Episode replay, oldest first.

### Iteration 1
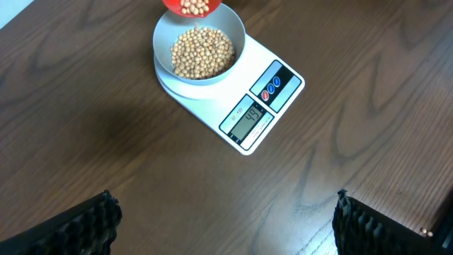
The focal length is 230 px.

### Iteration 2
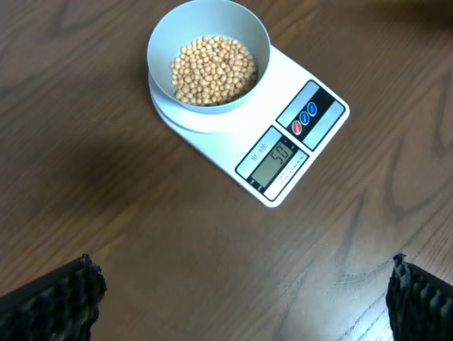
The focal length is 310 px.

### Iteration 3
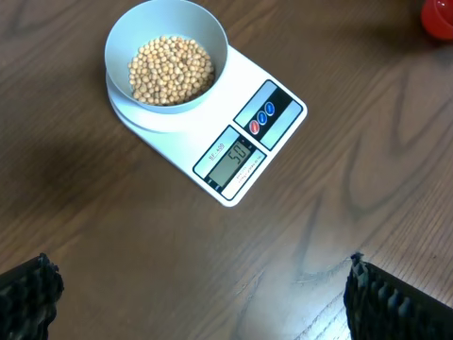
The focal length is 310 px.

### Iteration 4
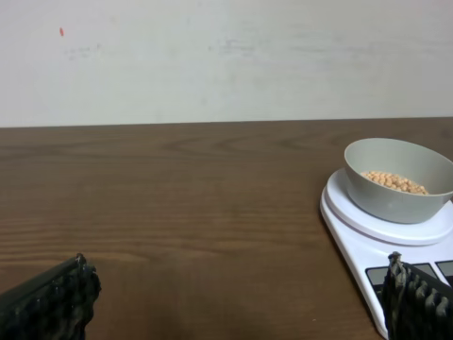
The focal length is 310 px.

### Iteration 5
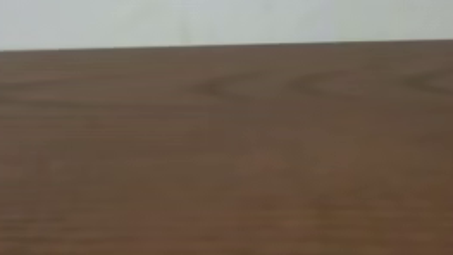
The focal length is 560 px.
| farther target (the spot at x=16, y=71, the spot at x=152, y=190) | spot at x=16, y=71 |
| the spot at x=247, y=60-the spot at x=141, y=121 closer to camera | spot at x=141, y=121 |
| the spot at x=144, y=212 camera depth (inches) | 15.1 |
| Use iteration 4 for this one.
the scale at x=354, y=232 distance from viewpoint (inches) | 12.3 |
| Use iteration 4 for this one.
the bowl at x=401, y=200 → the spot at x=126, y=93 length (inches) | 19.3 |
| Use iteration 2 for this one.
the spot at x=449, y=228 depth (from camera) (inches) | 12.9 |
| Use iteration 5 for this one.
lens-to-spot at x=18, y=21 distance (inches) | 24.5 |
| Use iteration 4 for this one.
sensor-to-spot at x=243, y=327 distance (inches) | 9.9 |
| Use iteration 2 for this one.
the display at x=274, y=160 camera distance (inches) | 13.3 |
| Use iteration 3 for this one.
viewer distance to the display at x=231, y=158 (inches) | 13.4 |
